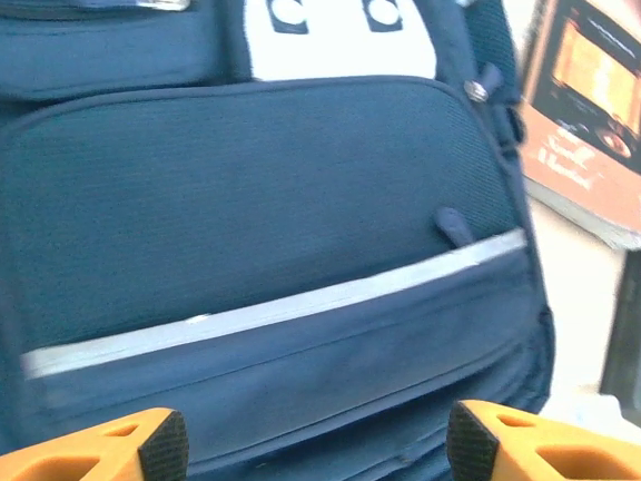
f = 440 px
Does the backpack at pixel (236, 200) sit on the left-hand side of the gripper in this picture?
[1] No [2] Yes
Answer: 2
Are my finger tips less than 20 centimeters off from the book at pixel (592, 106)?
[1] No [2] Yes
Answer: 1
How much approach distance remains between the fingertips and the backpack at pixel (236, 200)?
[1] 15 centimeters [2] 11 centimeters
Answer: 2
